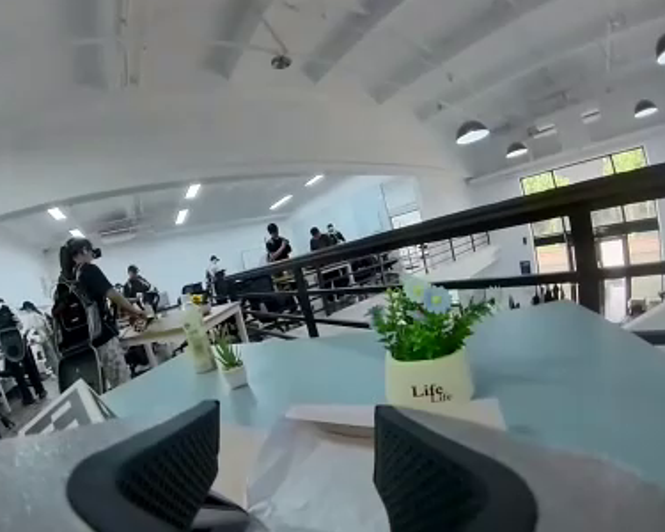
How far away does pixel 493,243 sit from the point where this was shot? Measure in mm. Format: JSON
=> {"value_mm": 6313}
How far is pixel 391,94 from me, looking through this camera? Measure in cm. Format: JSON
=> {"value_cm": 422.6}
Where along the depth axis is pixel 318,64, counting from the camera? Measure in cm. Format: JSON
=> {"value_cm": 332.9}
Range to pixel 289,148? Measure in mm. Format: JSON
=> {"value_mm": 3385}
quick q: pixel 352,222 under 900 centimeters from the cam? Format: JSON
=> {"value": true}
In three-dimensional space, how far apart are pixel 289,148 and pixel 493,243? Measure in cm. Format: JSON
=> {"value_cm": 553.5}
